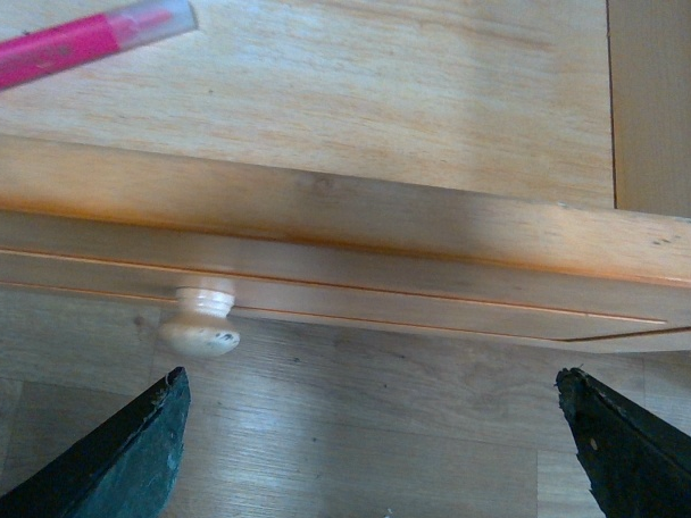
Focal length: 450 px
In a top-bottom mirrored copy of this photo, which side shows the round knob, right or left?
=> left
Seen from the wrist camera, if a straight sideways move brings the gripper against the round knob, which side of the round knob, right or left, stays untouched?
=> left
